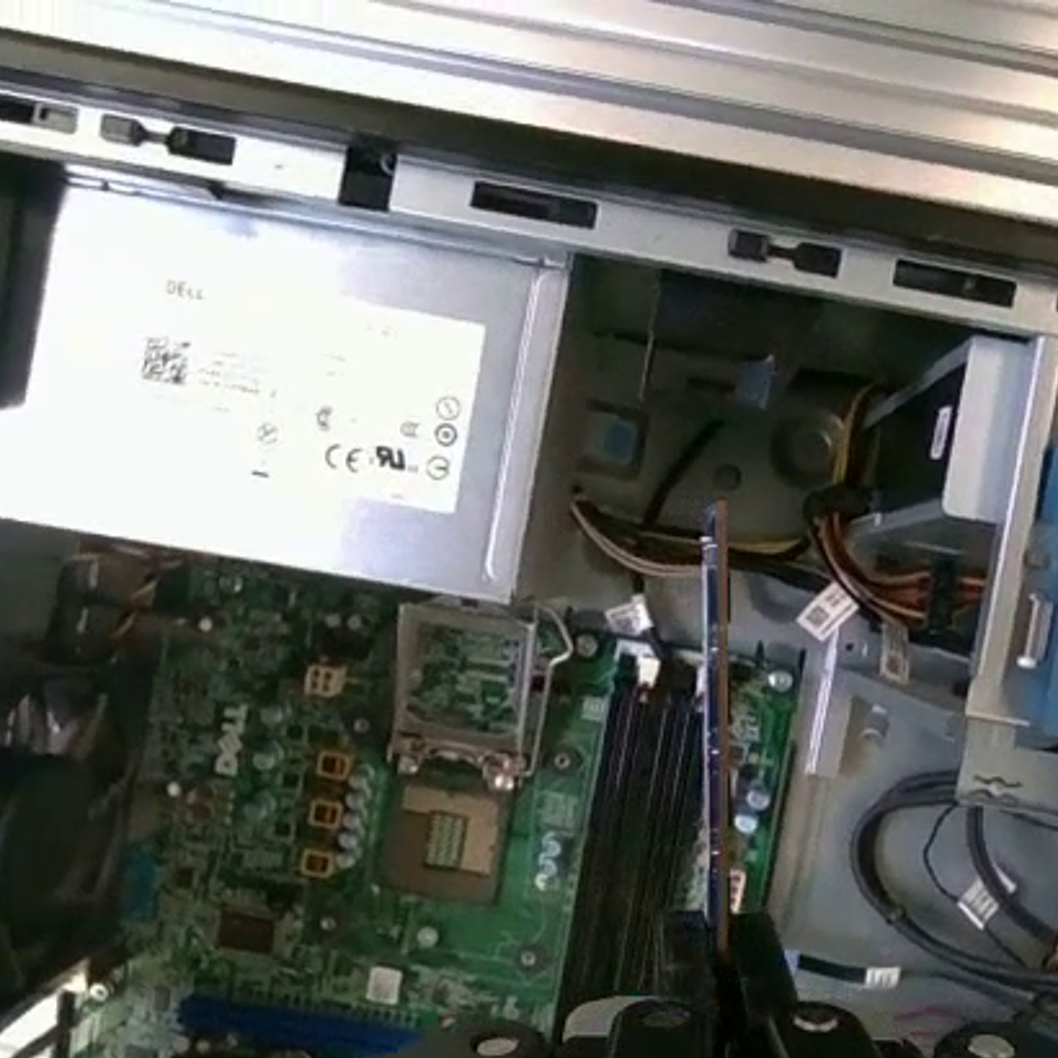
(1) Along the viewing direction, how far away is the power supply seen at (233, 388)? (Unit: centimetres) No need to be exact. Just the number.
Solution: 23
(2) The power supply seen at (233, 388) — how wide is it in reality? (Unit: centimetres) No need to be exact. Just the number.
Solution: 7
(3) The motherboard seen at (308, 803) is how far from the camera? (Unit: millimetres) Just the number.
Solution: 375
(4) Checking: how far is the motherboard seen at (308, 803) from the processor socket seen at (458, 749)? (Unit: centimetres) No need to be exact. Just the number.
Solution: 6
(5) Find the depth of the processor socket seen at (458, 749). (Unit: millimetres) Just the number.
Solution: 370
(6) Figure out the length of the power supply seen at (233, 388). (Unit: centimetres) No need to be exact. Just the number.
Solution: 11
